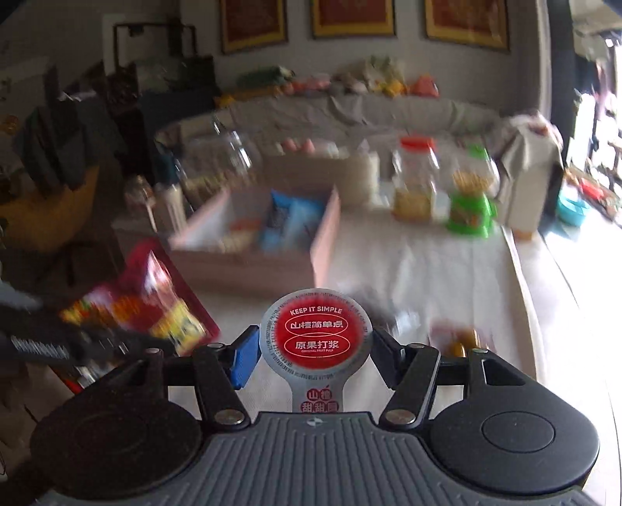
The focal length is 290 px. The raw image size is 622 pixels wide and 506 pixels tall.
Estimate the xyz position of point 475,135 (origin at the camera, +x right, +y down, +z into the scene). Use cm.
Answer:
(102.4, -82.3, 151.7)

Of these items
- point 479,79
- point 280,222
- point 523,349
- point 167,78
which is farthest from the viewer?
point 167,78

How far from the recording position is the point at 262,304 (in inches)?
13.53

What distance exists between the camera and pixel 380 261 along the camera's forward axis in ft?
1.324

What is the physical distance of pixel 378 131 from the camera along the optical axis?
1.764 meters

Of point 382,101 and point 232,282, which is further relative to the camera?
point 382,101

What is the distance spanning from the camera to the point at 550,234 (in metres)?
1.511

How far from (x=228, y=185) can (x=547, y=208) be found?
2185 mm

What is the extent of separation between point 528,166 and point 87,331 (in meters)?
1.745

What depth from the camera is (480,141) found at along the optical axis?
1432 millimetres

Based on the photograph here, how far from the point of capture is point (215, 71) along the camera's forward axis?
7.286 feet

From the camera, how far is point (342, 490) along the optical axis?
3.6 cm

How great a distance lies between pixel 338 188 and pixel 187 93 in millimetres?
2242

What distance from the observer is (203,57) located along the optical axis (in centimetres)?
205.7

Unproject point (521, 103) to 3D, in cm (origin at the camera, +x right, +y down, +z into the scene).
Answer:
(150.3, -117.0, 146.1)

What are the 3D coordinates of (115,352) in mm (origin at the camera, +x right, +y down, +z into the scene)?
(-117, 52, 136)

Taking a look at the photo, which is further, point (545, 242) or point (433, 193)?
point (545, 242)

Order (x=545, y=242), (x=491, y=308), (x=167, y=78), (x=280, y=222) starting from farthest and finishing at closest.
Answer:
(x=167, y=78), (x=545, y=242), (x=280, y=222), (x=491, y=308)

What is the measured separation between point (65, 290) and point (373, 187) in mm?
1742

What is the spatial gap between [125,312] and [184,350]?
49 mm

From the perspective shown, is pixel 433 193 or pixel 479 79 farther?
pixel 479 79

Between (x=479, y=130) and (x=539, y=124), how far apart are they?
0.576 meters

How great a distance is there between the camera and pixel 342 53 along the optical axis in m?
1.853
